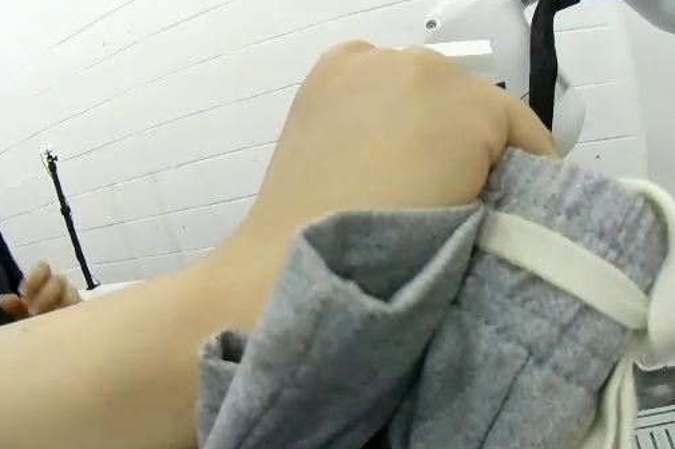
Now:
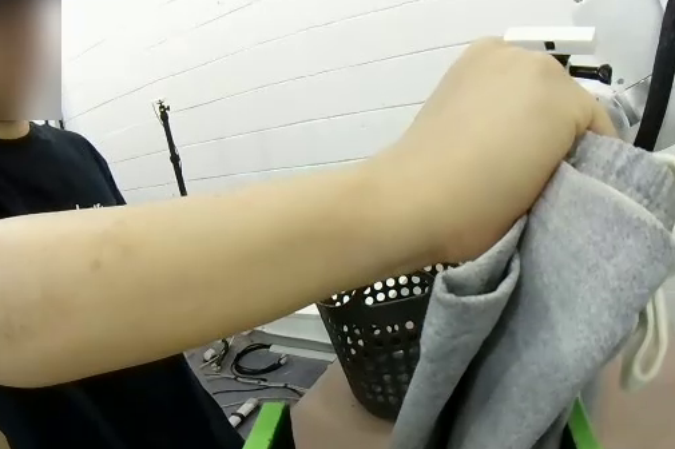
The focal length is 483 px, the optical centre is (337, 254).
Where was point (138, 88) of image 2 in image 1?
[28, 138]
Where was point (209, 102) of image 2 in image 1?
[98, 148]
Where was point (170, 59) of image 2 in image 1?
[58, 105]
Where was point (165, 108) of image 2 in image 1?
[52, 159]
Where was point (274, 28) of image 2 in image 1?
[160, 67]
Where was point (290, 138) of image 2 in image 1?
[182, 179]
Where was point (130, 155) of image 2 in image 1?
[22, 209]
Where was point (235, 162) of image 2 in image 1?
[129, 208]
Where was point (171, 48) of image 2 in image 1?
[59, 94]
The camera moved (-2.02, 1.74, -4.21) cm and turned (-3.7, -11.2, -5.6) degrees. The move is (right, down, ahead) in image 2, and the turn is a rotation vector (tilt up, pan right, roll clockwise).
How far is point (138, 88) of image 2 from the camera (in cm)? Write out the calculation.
In image 1: (28, 138)
Lens distortion: too large to triangulate
Estimated depth: about 227.5 cm
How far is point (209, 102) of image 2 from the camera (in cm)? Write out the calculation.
In image 1: (98, 148)
Lens distortion: too large to triangulate
Estimated depth: about 210.1 cm
